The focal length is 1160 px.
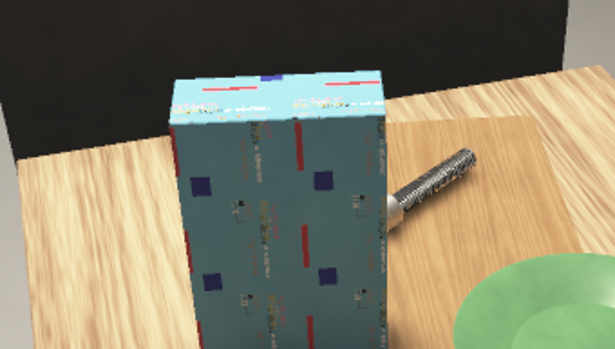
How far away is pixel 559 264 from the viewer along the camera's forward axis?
919mm

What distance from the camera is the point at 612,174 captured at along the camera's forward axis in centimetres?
105.4

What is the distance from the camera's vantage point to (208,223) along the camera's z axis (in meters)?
0.785

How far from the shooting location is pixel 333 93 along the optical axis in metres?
0.765

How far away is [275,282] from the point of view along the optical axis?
2.672ft

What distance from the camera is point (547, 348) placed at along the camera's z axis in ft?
2.813
